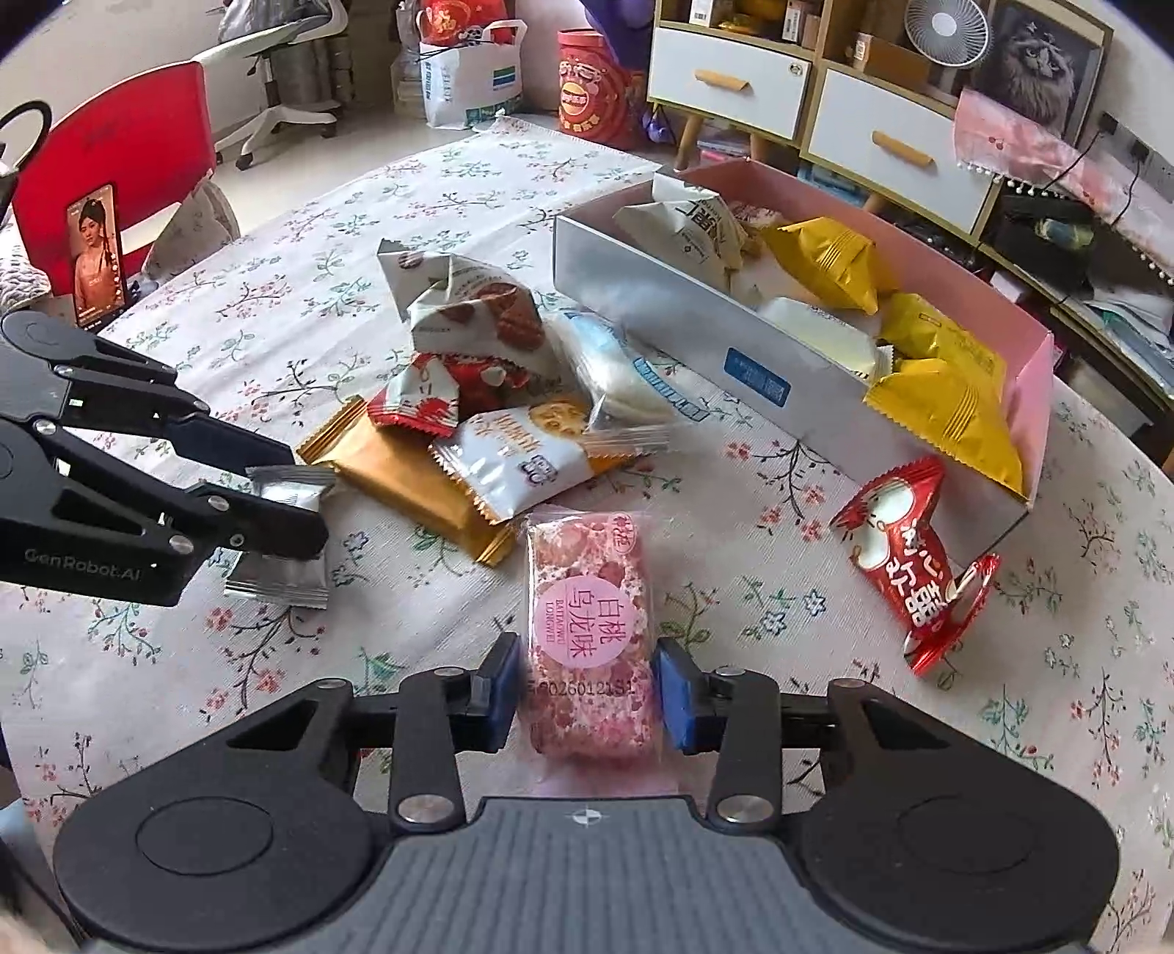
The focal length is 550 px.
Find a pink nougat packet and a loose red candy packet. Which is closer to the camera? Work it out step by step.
Pink nougat packet: pixel (591, 632), depth ≈ 13.4 cm
Loose red candy packet: pixel (910, 558), depth ≈ 16.3 cm
Comparison: 13.4 < 16.3
Answer: pink nougat packet
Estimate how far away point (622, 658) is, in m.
0.130
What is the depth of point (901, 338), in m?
0.251
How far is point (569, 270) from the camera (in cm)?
25.9
